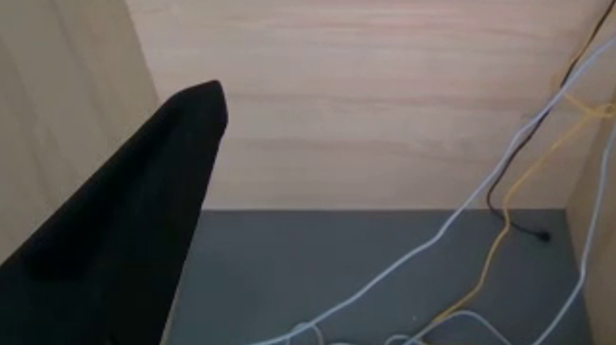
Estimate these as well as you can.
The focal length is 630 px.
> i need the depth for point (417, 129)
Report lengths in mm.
1111 mm
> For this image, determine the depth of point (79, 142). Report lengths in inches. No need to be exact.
32 in
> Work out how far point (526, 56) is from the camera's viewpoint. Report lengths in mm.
953 mm
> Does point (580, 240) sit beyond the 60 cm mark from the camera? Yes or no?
Yes
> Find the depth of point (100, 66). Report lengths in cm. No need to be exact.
87 cm
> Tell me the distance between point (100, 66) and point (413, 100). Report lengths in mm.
472 mm
